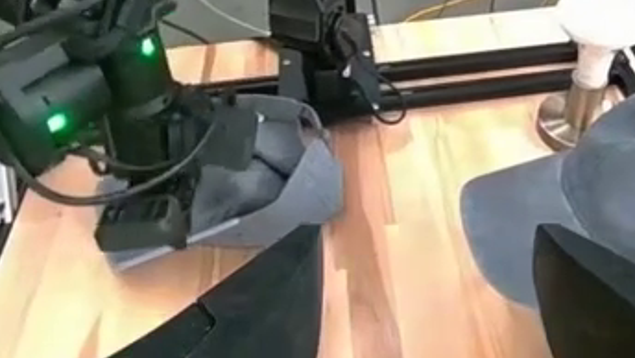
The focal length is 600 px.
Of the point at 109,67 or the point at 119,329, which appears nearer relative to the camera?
the point at 109,67

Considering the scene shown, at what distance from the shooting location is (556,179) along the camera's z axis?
1.365ft

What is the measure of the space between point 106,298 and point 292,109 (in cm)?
27.8

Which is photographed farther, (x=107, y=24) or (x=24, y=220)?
(x=24, y=220)

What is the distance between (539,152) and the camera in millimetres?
664

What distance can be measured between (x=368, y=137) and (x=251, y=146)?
253mm

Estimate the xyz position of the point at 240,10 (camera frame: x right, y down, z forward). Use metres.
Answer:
(-0.291, -0.656, 2.323)

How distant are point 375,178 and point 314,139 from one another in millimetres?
81

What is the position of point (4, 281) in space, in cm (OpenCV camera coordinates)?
(-31.5, 10.3, 64.7)

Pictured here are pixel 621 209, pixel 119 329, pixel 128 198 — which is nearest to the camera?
pixel 621 209

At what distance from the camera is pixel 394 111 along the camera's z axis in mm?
737

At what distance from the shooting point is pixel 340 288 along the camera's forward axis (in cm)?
58.4

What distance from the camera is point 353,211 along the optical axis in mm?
644

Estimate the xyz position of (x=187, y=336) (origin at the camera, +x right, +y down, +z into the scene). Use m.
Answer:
(-0.014, 0.017, 0.068)

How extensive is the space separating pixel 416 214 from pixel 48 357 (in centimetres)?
37.3

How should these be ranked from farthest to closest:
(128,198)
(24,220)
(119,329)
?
1. (24,220)
2. (119,329)
3. (128,198)

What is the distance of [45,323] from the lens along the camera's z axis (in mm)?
605

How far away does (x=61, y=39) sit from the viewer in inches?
15.28

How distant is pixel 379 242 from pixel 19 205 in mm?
416

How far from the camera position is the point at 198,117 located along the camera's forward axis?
0.473 m

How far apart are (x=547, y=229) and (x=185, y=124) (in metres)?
0.396

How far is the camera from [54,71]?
15.36 inches
